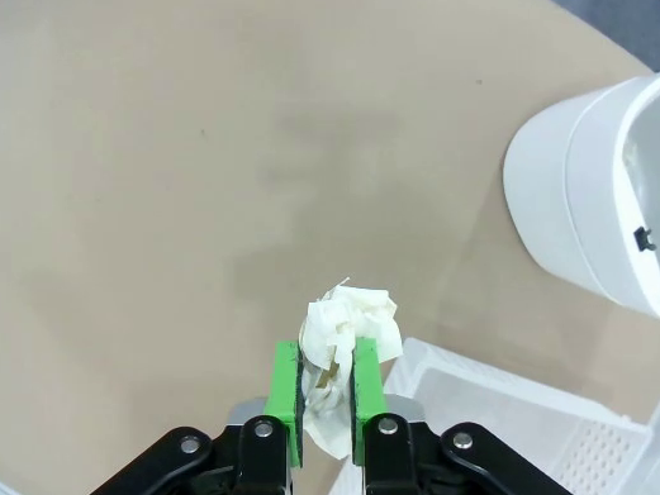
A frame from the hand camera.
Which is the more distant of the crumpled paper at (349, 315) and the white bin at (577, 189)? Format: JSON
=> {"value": "white bin"}
